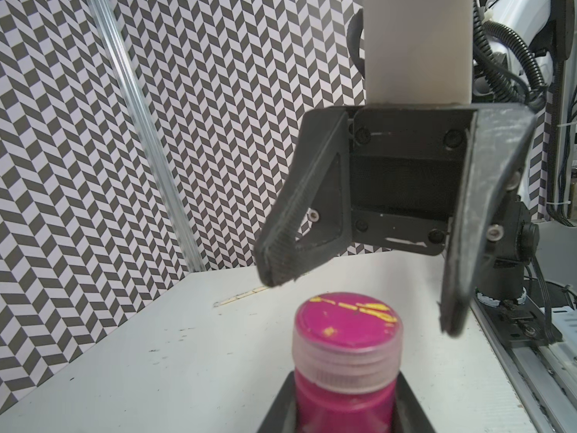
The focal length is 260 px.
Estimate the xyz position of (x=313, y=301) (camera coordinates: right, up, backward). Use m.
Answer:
(0.008, -0.025, -0.080)

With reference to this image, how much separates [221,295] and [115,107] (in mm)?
474

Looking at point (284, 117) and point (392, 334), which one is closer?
point (392, 334)

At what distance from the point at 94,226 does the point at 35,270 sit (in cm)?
11.7

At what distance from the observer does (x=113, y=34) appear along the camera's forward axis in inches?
27.02

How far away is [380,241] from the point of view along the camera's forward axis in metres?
0.137

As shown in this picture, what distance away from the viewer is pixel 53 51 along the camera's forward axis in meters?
0.594

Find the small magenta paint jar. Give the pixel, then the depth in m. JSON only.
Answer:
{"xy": [345, 403], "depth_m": 0.062}

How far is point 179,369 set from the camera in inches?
16.17

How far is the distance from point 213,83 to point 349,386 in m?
0.737

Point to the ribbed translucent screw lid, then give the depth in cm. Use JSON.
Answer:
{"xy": [346, 335], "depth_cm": 6.5}

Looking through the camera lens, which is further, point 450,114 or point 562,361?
point 562,361

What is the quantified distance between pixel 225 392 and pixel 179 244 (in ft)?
1.677

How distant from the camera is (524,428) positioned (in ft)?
0.641

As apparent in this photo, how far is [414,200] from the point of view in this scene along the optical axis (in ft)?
0.413

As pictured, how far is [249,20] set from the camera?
62.5 cm

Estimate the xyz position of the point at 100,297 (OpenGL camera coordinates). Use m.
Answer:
(-0.373, -0.157, -0.587)

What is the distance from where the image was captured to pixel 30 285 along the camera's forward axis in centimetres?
50.2

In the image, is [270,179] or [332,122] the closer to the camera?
[332,122]
